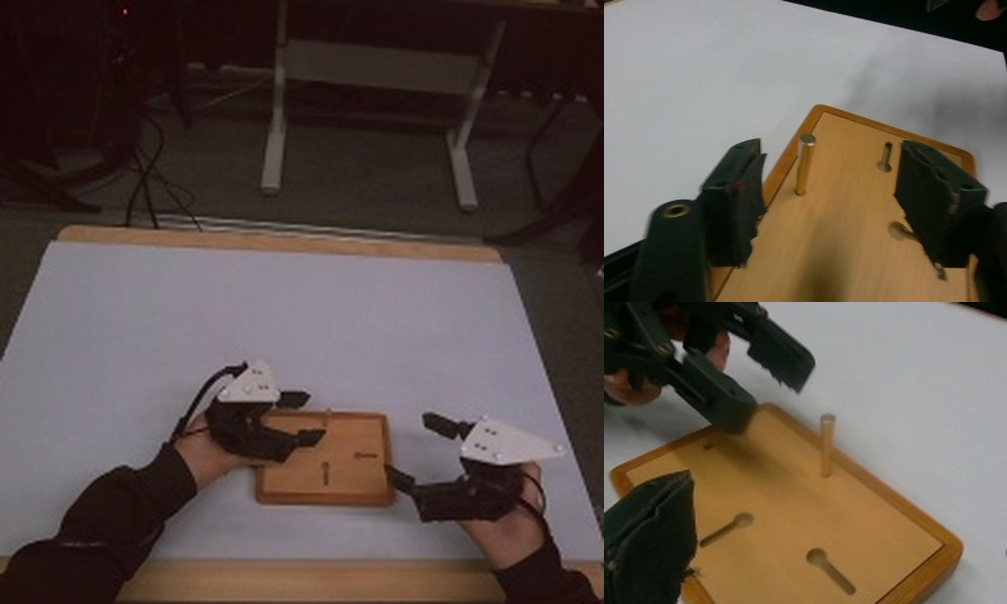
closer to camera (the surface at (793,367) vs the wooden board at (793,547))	the wooden board at (793,547)
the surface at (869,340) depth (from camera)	41.9 cm
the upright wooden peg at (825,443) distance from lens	21.2 cm
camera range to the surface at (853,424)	30.3 cm
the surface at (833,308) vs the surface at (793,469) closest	the surface at (793,469)
